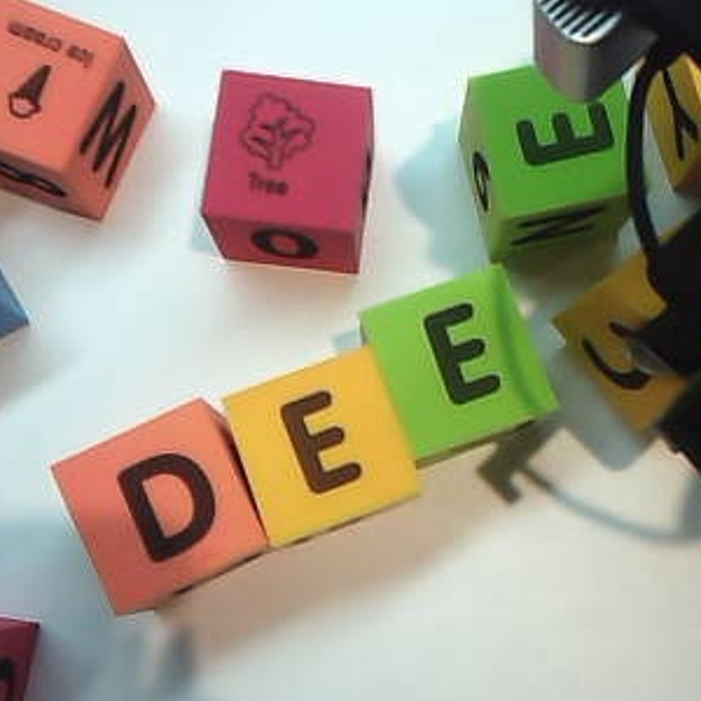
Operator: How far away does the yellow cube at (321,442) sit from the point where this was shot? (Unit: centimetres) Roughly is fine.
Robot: 33
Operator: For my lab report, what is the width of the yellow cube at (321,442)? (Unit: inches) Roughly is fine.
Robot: 2
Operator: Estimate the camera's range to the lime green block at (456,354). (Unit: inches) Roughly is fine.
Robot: 13
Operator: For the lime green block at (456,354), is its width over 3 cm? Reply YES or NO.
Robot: YES.
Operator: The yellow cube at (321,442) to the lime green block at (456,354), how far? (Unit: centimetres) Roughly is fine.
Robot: 5
